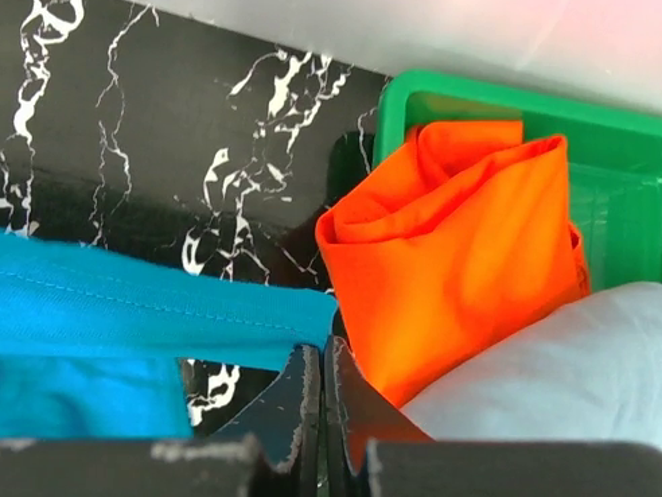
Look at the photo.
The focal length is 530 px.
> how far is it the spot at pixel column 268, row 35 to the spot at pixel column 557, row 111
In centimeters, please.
17.0 cm
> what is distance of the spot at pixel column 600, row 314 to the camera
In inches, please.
10.7 in
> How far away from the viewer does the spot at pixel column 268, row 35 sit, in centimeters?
31.5 cm
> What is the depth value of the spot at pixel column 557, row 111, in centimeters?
29.3 cm
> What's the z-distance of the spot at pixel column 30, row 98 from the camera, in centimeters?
28.6 cm
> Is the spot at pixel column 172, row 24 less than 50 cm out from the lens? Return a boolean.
true
